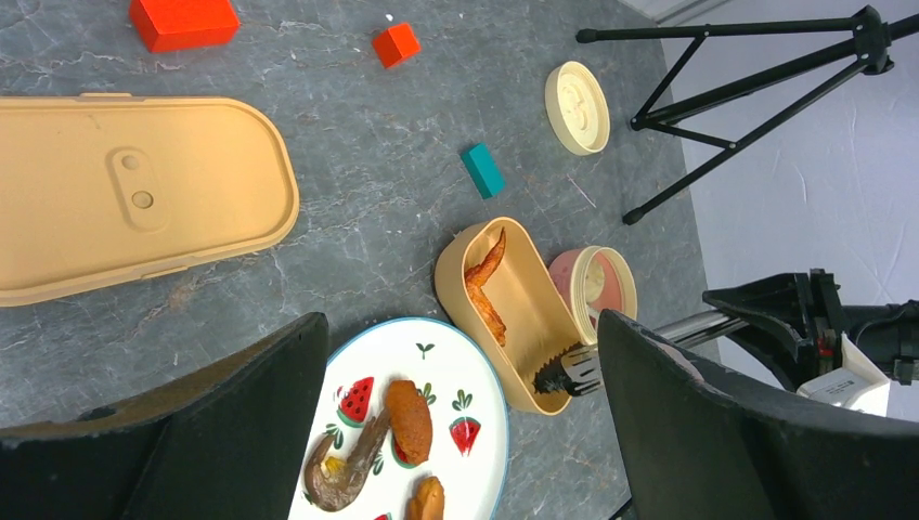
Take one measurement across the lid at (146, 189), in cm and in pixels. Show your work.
True size ≈ 10.1 cm
Edge pixels: (143, 99), (150, 275)
Size in the image = √((150 - 143)² + (275 - 99)²) = 176 px
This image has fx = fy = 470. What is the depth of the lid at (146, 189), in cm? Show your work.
Distance from the camera = focal length × true size / size in the image = 470 × 10.1 / 176 = 27.0 cm
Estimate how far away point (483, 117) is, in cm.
48.3
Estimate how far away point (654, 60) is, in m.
0.814
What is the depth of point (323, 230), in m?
0.345
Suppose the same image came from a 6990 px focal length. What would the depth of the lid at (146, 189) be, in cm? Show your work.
Distance from the camera = focal length × true size / size in the image = 6990 × 10.1 / 176 = 401.1 cm
